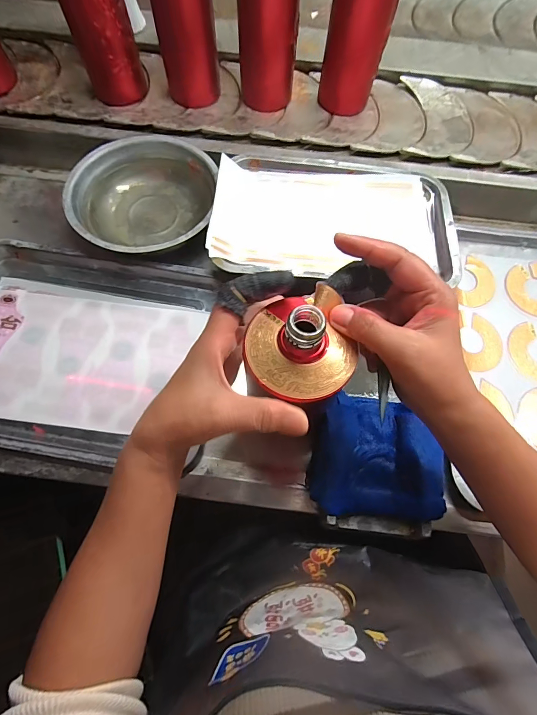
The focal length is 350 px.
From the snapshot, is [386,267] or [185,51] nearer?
[386,267]

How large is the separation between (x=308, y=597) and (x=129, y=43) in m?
0.733

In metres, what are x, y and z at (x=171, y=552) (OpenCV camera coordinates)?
(-0.110, 0.222, 0.395)

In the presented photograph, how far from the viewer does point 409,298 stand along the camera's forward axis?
0.241 metres

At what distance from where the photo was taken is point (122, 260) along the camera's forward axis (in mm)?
456

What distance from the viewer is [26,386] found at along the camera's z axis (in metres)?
0.405

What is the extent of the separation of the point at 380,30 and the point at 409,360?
51.3 cm

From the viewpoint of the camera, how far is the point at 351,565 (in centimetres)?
30.1

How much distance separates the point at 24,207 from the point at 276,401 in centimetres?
52.4

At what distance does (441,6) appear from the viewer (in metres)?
0.657

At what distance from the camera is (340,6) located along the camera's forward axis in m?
0.461

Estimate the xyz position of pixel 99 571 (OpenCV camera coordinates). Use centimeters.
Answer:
(-11.9, 15.2, 24.5)

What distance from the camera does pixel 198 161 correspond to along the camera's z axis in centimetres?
50.0

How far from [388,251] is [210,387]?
0.489 feet

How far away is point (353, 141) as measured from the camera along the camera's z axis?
532 mm

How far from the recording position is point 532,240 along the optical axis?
50.3 centimetres

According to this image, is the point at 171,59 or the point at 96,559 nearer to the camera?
the point at 96,559

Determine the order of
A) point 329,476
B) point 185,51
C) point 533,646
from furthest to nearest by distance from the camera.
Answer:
point 185,51
point 329,476
point 533,646

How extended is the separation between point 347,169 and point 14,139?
0.550m

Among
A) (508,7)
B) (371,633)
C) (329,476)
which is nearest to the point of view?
(371,633)

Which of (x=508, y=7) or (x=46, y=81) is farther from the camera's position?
(x=508, y=7)

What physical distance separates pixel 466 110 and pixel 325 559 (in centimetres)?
69.8

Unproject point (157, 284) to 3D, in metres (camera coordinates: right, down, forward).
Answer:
(-0.148, -0.097, 0.460)
